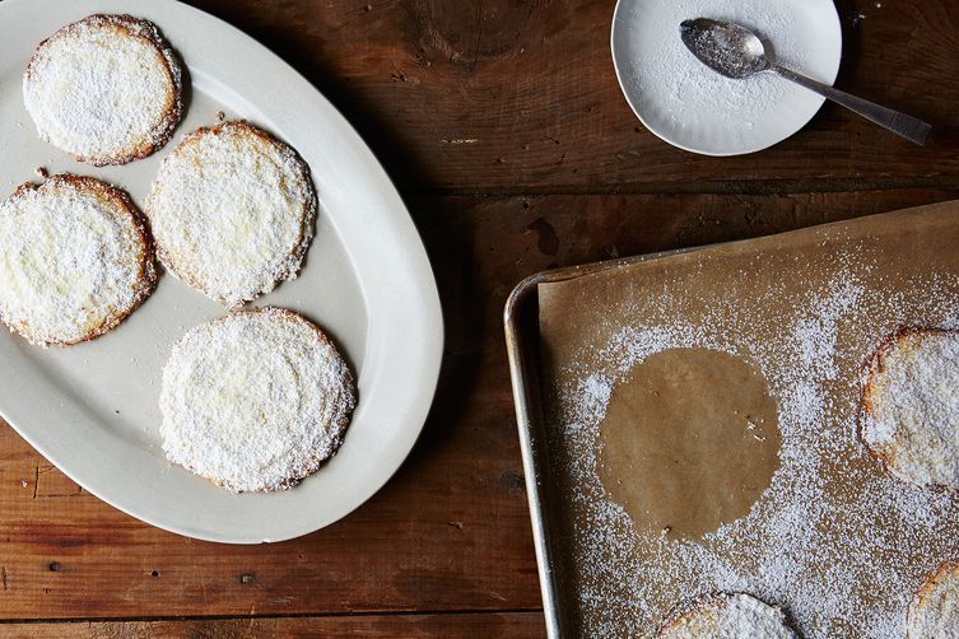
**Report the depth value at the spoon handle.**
611 mm

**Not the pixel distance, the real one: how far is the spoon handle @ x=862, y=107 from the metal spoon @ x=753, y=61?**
61 mm

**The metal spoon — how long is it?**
143 mm

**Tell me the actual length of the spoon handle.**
90 mm

